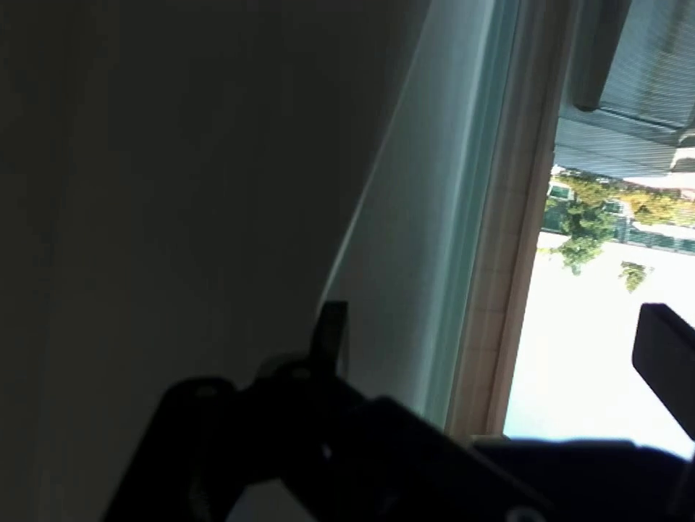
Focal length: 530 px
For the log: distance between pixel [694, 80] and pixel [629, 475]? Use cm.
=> distance from pixel [694, 80] to pixel [629, 475] is roughly 305.3 centimeters
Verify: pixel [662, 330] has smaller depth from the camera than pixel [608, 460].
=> no
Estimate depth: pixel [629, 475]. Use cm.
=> In this image, the depth of pixel [629, 475] is roughly 8.5 centimeters.
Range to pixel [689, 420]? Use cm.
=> The camera is separated from pixel [689, 420] by 12.3 centimeters.
